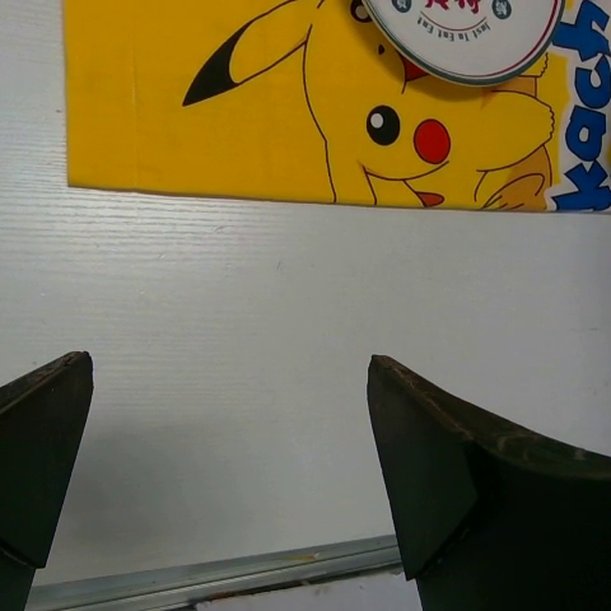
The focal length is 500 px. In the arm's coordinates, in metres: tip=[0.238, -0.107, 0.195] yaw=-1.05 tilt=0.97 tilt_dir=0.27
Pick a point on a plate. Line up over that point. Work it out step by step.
Plate: at (465, 41)
Spot straight below the gripper: (143, 347)
Gap right in the image ≈ 0.245 m
Gap up in the image ≈ 0.238 m
Image right, in the arm's axes = (cos(yaw), sin(yaw)) = (cos(-1.05), sin(-1.05)) = (0.498, -0.867)
Image up, in the arm's axes = (-sin(yaw), cos(yaw)) = (0.867, 0.498)
Move = gap right × image right + gap up × image up = 0.245 × (0.498, -0.867) + 0.238 × (0.867, 0.498) = (0.328, -0.094) m
Goal = tip + move = (0.238, -0.107) + (0.328, -0.094) = (0.566, -0.201) m
Length of the move = √(0.328² + (-0.094)²) = 0.341 m
Already lined up (within 0.02 m)? 0.341 ≥ 0.02, so no
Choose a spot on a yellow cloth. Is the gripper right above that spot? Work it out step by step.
Yellow cloth: at (185, 107)
Spot straight below the gripper: (143, 347)
Gap right in the image ≈ 0.025 m
Gap up in the image ≈ 0.158 m
Image right, in the arm's axes = (cos(yaw), sin(yaw)) = (cos(-1.05), sin(-1.05)) = (0.498, -0.867)
Image up, in the arm's axes = (-sin(yaw), cos(yaw)) = (0.867, 0.498)
Move = gap right × image right + gap up × image up = 0.025 × (0.498, -0.867) + 0.158 × (0.867, 0.498) = (0.149, 0.057) m
Goal = tip + move = (0.238, -0.107) + (0.149, 0.057) = (0.387, -0.050) m
Length of the move = √(0.149² + 0.057²) = 0.160 m
Lined up (within 0.02 m)? 0.160 ≥ 0.02, so no
